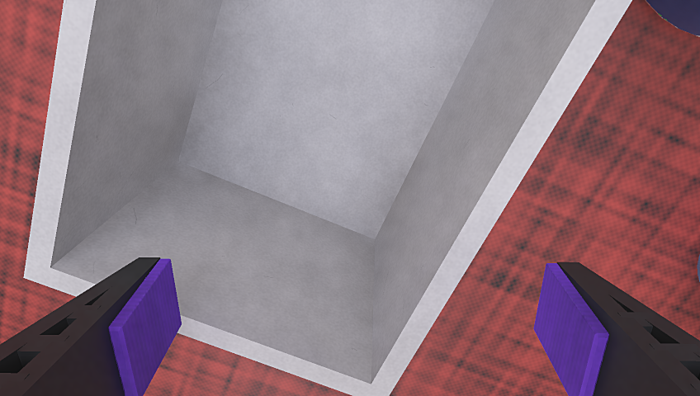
How much farther from the viewer is the bin @ (300, 160) than the surface at (246, 247)?
2.6 cm
distance from camera to the surface at (28, 218)?
A) 4.5 cm B) 9.1 cm C) 18.2 cm D) 2.3 cm
C
From the surface at (246, 247), how far is the bin @ (300, 160)?
A) 4.0 cm B) 2.1 cm
A
Say the depth of the surface at (357, 95).
A) 15.2 cm B) 23.6 cm
A
Between the surface at (639, 28) and the surface at (501, 337), what's closest to the camera?
A) the surface at (639, 28) B) the surface at (501, 337)
A
